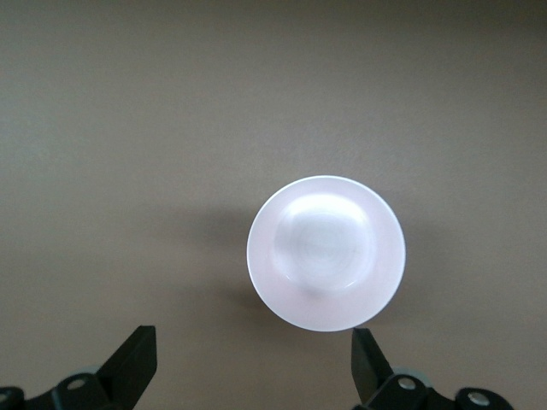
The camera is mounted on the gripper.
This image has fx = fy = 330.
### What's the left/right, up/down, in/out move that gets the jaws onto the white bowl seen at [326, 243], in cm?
5.5 right; 1.8 up; 13.9 forward

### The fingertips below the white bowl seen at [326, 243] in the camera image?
yes

